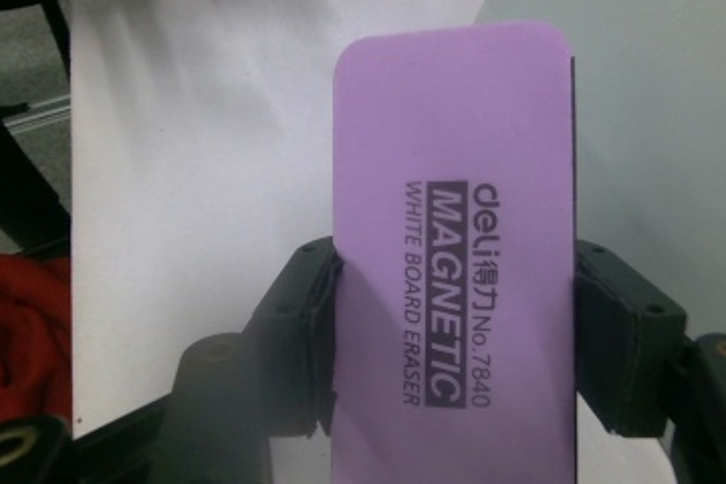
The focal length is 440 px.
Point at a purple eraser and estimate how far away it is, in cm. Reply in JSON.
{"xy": [454, 382], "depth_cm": 8.1}
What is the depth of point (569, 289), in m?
0.079
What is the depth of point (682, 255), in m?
0.138
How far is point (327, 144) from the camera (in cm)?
21.8
